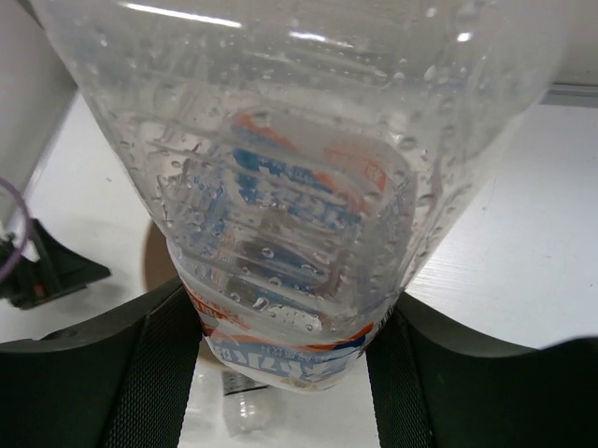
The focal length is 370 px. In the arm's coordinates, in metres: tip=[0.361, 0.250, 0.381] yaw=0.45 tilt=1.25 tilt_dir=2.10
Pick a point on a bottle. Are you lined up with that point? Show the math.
Bottle: at (252, 408)
Spot straight below the gripper: (351, 336)
Gap right in the image ≈ -0.129 m
Gap up in the image ≈ -0.091 m
Image right, in the arm's axes = (cos(yaw), sin(yaw)) = (cos(0.45), sin(0.45)) = (0.900, 0.435)
Image up, in the arm's axes = (-sin(yaw), cos(yaw)) = (-0.435, 0.900)
Move = gap right * image right + gap up * image up = -0.129 * (0.900, 0.435) + (-0.091) * (-0.435, 0.900) = (-0.077, -0.138) m
New position = tip + move = (0.361, 0.250) + (-0.077, -0.138) = (0.284, 0.112) m
Length of the move = sqrt((-0.077)^2 + (-0.138)^2) = 0.158 m
Lined up (within 0.02 m)? 0.158 >= 0.02, so no
